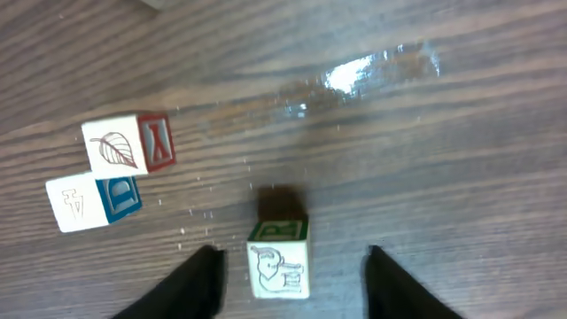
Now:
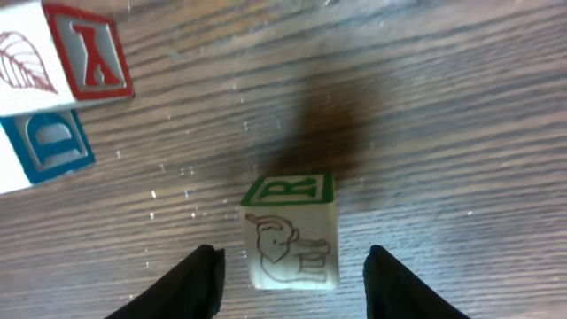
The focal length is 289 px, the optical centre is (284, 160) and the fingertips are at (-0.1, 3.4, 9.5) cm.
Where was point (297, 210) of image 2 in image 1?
[283, 244]
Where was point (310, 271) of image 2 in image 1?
[291, 285]
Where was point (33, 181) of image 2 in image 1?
[109, 221]
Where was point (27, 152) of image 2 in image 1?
[107, 202]
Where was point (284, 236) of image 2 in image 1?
[275, 261]
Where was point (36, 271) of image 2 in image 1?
[84, 288]
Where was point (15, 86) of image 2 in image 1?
[111, 162]
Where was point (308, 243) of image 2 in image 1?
[290, 266]
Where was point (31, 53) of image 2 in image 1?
[125, 144]
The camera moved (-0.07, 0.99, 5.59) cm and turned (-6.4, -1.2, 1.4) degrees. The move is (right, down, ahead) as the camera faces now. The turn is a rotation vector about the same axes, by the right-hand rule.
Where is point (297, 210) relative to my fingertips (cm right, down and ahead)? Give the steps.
Same point in image 1: (283, 244)
Lens distortion: small
With the camera's turn undone = (283, 244) rotated by (6.4, 1.2, -1.4) degrees = (291, 210)
Shift in x = 291 - 297 = -6 px, too small to triangulate
Estimated depth ≈ 8.4 cm
Right of the camera = (x - centre x) × depth / focal length = (297 - 284) × 8.4 / 289 = 0.4 cm
Down from the camera = (y - centre y) × depth / focal length = (210 - 160) × 8.4 / 289 = 1.5 cm
Offset = (right, down, depth) - fingertips = (0.4, 1.5, 8.4) - (-0.1, 3.4, 9.5) = (0.5, -1.9, -1.1) cm
If I closed now, would that point be between the fingertips? no
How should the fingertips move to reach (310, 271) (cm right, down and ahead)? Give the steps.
Same point in image 1: (291, 285)
Lens distortion: small
With the camera's turn undone = (291, 285) rotated by (6.4, 1.2, -1.4) degrees = (299, 248)
Shift in y = 248 - 271 = -23 px
Pixels from centre = 248 - 160 = 88 px
Depth = (focal length × move down - pixels from centre × move ahead) / shift = (289 × 0.99 - 88 × 5.59) / (-23) = (286.11 - 491.92) / (-23) = -205.81 / (-23) = 8.9 cm
Right of the camera = (x - centre x) × depth / focal length = (310 - 284) × 8.9 / 289 = 0.8 cm
Down from the camera = (y - centre y) × depth / focal length = (271 - 160) × 8.9 / 289 = 3.4 cm
Offset = (right, down, depth) - fingertips = (0.8, 3.4, 8.9) - (-0.1, 3.4, 9.5) = (0.9, 0.0, -0.6) cm
If I closed now, would that point be between the fingertips? yes
